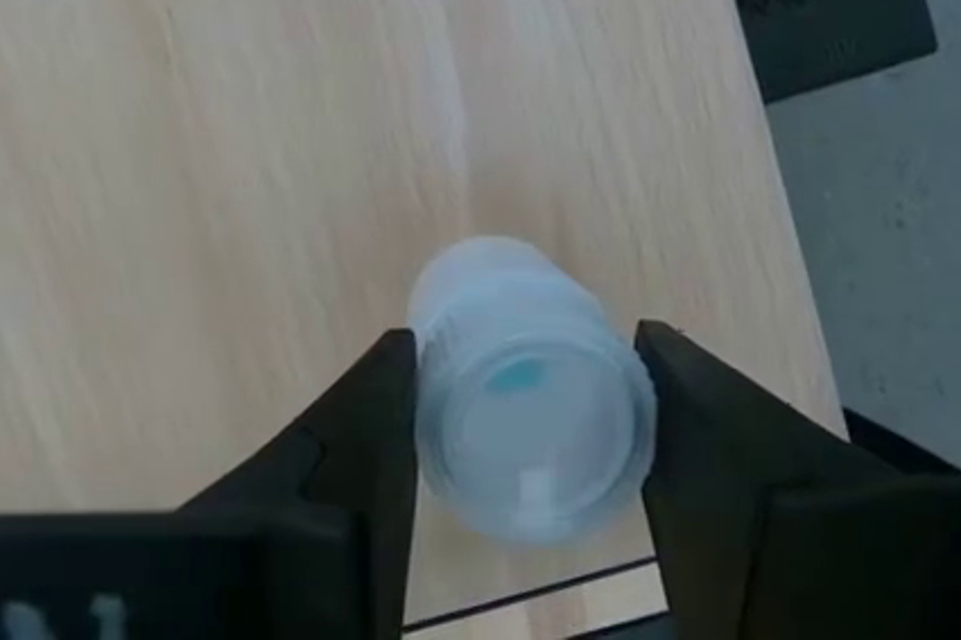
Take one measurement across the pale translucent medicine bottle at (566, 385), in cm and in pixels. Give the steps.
Real size ≈ 2.9 cm
Edge pixels: (419, 394), (651, 381)
Size in the image = √((651 - 419)² + (394 - 381)²) = 232 px
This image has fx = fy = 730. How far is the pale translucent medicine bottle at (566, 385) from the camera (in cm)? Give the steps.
Distance from the camera = focal length · real size / size in the image = 730 · 2.9 / 232 = 9.1 cm
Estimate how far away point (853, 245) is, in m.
0.912
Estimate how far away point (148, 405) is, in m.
0.163
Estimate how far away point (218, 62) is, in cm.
16.1
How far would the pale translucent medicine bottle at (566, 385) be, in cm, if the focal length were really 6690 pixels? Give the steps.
Distance from the camera = focal length · real size / size in the image = 6690 · 2.9 / 232 = 83.6 cm
